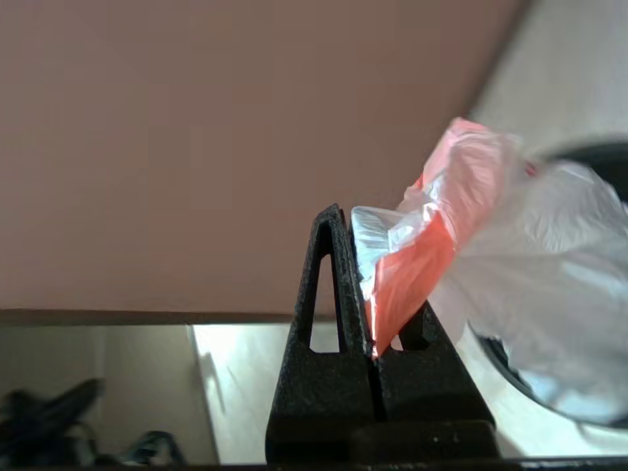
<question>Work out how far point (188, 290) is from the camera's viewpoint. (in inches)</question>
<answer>roughly 25.5 inches</answer>
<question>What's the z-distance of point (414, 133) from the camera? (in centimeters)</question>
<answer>roughly 75.3 centimeters</answer>
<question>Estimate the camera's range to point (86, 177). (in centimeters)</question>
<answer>roughly 48.4 centimeters</answer>
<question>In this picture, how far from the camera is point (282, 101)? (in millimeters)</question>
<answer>roughly 575 millimeters</answer>
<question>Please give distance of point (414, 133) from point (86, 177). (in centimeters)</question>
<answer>roughly 52.7 centimeters</answer>
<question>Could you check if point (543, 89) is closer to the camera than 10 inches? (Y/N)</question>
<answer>N</answer>
